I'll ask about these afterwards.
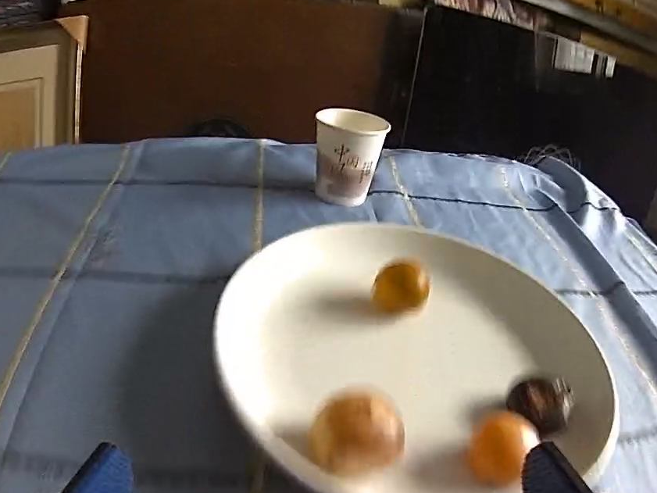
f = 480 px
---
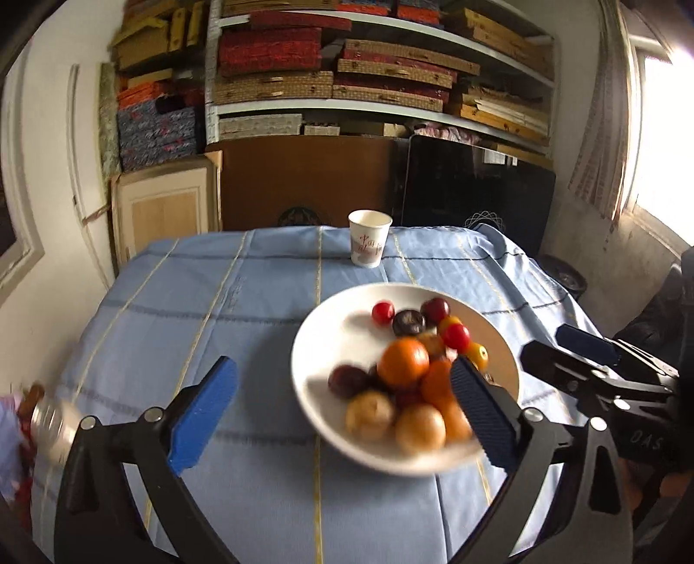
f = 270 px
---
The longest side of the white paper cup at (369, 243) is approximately 0.105 m.
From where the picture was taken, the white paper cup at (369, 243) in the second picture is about 0.440 m away.
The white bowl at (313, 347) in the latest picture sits 0.286 m from the camera.
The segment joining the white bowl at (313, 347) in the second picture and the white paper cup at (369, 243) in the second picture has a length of 0.221 m.
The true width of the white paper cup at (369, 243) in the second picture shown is 0.063 m.
